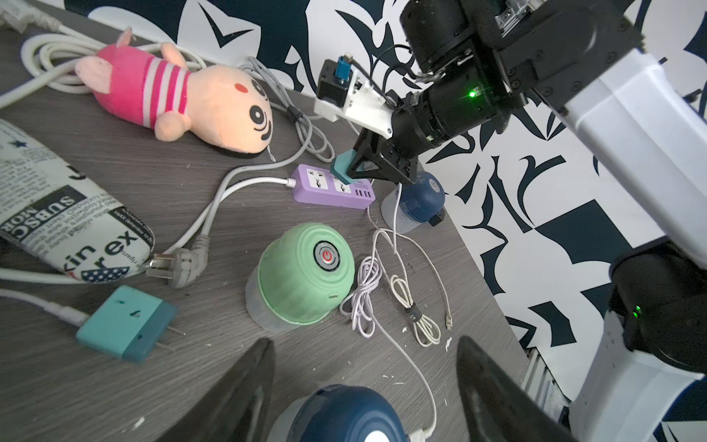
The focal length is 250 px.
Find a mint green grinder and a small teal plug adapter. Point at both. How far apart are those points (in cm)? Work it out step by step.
Mint green grinder: at (300, 280), depth ≈ 20.6 cm
Small teal plug adapter: at (129, 323), depth ≈ 18.8 cm
Offset in the image plane ≈ 12.9 cm
Depth offset = 20.6 − 18.8 = 1.8 cm
Total distance = √(offset in the image plane² + depth offset²) = √(12.9² + 1.8²) = 13.0 cm
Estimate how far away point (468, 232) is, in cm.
76.3
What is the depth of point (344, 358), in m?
0.313
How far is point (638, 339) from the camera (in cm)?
23.4
